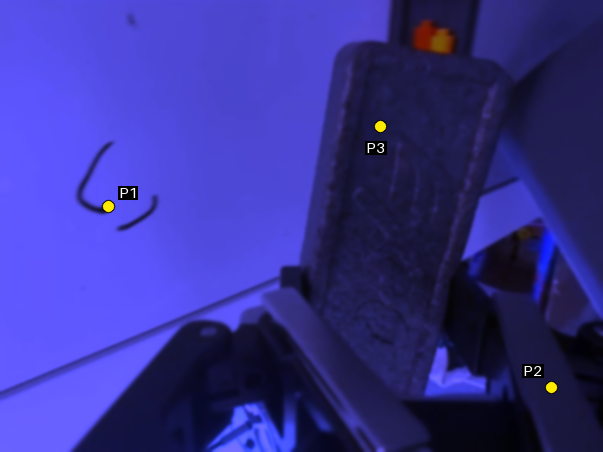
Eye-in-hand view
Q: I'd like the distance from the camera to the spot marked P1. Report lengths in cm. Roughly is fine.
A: 32 centimetres
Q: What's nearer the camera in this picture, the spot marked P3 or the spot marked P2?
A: The spot marked P2
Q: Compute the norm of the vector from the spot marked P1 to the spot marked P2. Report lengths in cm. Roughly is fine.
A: 29 centimetres
